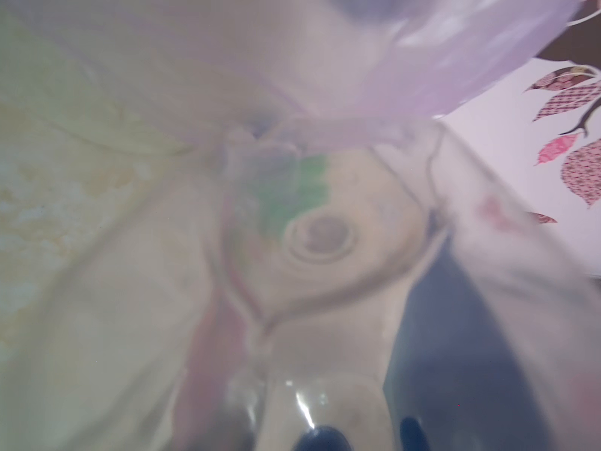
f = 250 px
what is distance between the surface at (182, 430) and the surface at (506, 152)
In inches, please. No need to be exact. Tell me briefly.
Answer:
I'd say 24 inches.
What distance separates the surface at (577, 54) from the surface at (547, 117)? In inches, please. No need to be exact. Tell me briefly.
Answer:
That's roughly 4 inches.
Can you tell how far the surface at (547, 117) is from the camera? In inches, please. No need to be exact. Tell me briefly.
Answer:
I'd estimate 15 inches.
For the log: distance between the surface at (264, 360) and the surface at (489, 158)? In inches, please. No need to be exact. Tell me briefly.
Answer:
Around 22 inches, point to point.
How far away does the surface at (182, 430) sit from the point where this was shot? In inches, please. No need to be exact. Tell me briefly.
Answer:
I'd say 8 inches.
What's the camera depth reading for the surface at (489, 158)? In inches, please. No need to be exact. Tell me briefly.
Answer:
Looks like 19 inches.
the surface at (577, 54) further from lens than the surface at (506, 152)
Write 1 for yes and 0 for no.
Answer:
0
Estimate the distance between the camera and the surface at (235, 370). In inches, please. No need to be exact. Tell me briefly.
Answer:
Its depth is about 9 inches.
